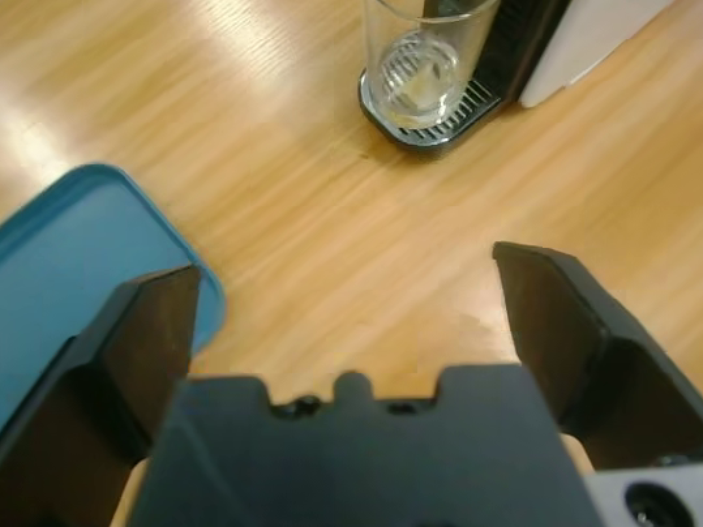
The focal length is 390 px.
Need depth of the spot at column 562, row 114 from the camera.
0.300 m.
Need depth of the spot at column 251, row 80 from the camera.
0.319 m.
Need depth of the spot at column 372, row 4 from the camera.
0.201 m.
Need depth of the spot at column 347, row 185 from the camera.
0.288 m.
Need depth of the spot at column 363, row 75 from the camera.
0.284 m.
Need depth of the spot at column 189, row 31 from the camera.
0.337 m.
